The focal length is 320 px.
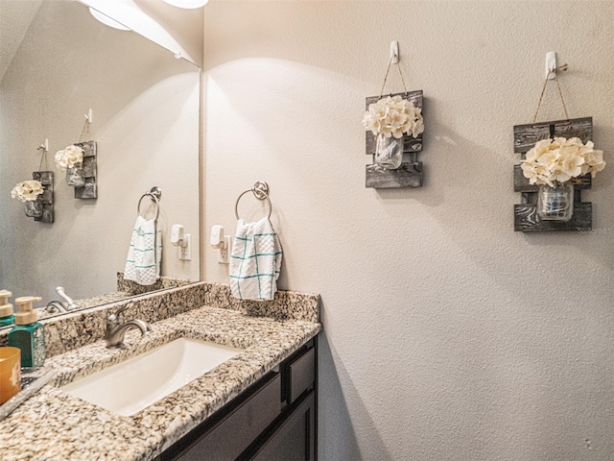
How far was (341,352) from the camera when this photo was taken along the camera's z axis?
1.26 m

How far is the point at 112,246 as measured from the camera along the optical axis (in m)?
1.22

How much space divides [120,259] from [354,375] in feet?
3.26

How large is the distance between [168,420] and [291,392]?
1.71 ft

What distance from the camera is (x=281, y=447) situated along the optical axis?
3.39 ft

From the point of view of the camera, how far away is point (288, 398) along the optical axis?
109cm

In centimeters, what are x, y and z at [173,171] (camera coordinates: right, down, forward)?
(-59, -26, 143)

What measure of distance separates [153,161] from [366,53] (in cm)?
95

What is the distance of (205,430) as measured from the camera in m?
0.73

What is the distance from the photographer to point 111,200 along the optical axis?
1.21 m

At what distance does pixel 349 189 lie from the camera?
1.23 m

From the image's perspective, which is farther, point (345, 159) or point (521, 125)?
point (345, 159)

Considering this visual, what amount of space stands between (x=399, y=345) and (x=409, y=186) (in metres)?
0.57

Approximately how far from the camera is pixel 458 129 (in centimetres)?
109

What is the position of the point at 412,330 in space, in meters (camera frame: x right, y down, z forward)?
(0.37, 0.36, 1.15)

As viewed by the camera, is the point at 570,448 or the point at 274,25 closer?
the point at 570,448

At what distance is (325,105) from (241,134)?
0.40 meters

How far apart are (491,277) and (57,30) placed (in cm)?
160

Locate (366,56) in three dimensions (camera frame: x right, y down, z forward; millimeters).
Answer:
(221, -643, 1200)

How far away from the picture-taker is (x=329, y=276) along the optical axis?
1273mm

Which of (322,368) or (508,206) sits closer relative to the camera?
(508,206)
